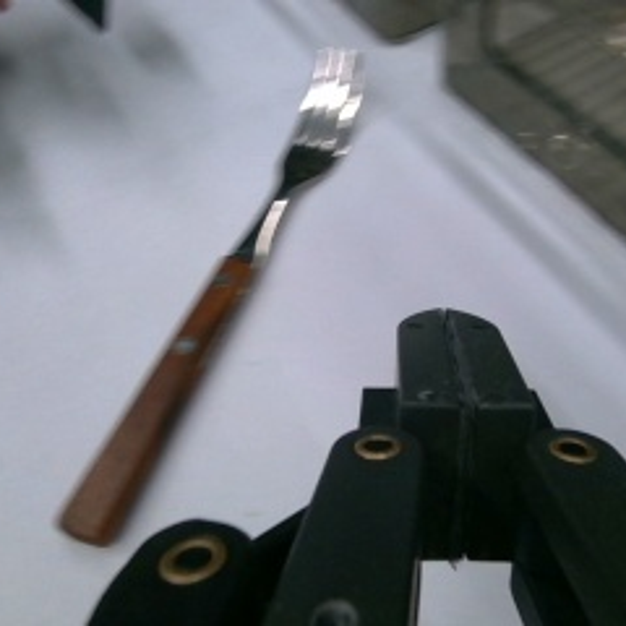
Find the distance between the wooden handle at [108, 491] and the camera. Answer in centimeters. 15.9 centimeters.
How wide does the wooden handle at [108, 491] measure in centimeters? 1.4 centimeters.
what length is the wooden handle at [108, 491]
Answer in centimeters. 9.6 centimeters.
